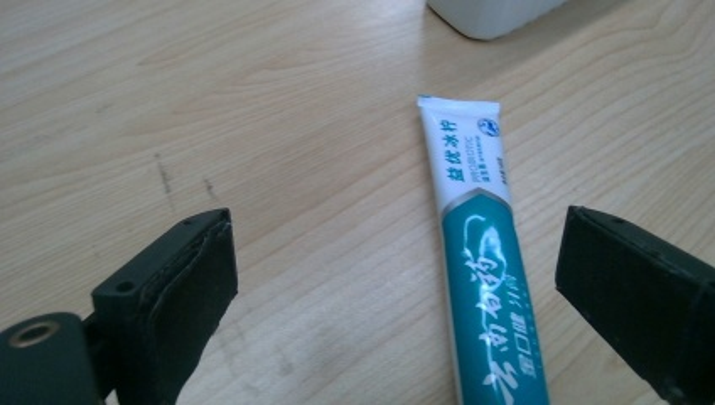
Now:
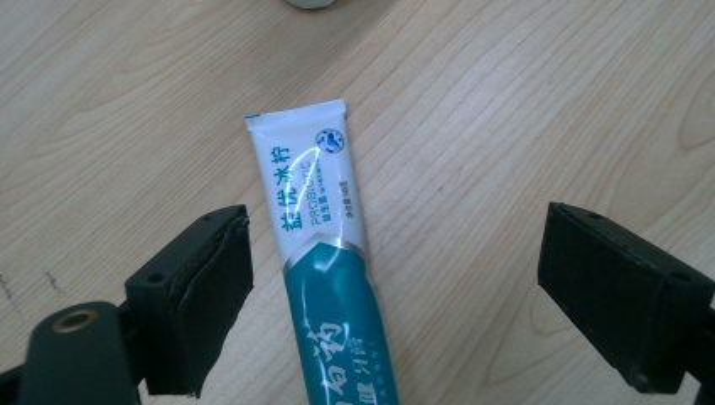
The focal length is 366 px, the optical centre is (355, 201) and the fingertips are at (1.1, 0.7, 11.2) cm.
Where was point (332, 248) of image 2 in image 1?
[492, 202]
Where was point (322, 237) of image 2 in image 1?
[483, 191]
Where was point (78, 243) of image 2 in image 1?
[240, 163]
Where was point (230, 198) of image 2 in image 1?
[385, 157]
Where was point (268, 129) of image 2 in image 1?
[437, 108]
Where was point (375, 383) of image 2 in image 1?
[525, 317]
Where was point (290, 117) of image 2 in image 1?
[454, 105]
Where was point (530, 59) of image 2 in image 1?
[659, 110]
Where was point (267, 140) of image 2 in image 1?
[436, 115]
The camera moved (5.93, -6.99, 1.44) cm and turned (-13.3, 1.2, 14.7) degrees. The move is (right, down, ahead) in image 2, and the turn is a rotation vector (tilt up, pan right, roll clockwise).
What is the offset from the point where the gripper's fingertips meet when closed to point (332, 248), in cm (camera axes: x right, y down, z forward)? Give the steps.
Match in image 1: (492, 202)
Lens distortion: small
With the camera's turn undone = (492, 202) rotated by (13.3, -1.2, -14.7) degrees = (473, 81)
Parallax in y = 81 - 248 = -167 px
Pixels from centre = 81 - 201 = -120 px
Depth = (focal length × move down - pixels from centre × move ahead) / parallax = (366 × (-6.99) - (-120) × 1.44) / (-167) = (-2558.34 - (-172.8)) / (-167) = -2385.54 / (-167) = 14.3 cm
Right of the camera = (x - centre x) × depth / focal length = (332 - 355) × 14.3 / 366 = -0.9 cm
Down from the camera = (y - centre y) × depth / focal length = (248 - 201) × 14.3 / 366 = 1.8 cm
Offset = (right, down, depth) - fingertips = (-0.9, 1.8, 14.3) - (1.1, 0.7, 11.2) = (-2.0, 1.1, 3.1) cm
Is that point where the fingertips would close? no
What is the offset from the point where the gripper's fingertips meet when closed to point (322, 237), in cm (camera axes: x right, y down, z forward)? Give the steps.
Match in image 1: (483, 191)
Lens distortion: small
With the camera's turn undone = (483, 191) rotated by (13.3, -1.2, -14.7) degrees = (462, 72)
Parallax in y = 72 - 237 = -165 px
Pixels from centre = 72 - 201 = -129 px
Depth = (focal length × move down - pixels from centre × move ahead) / parallax = (366 × (-6.99) - (-129) × 1.44) / (-165) = (-2558.34 - (-185.76)) / (-165) = -2372.58 / (-165) = 14.4 cm
Right of the camera = (x - centre x) × depth / focal length = (322 - 355) × 14.4 / 366 = -1.3 cm
Down from the camera = (y - centre y) × depth / focal length = (237 - 201) × 14.4 / 366 = 1.4 cm
Offset = (right, down, depth) - fingertips = (-1.3, 1.4, 14.4) - (1.1, 0.7, 11.2) = (-2.4, 0.7, 3.2) cm
Is that point where the fingertips would close? no
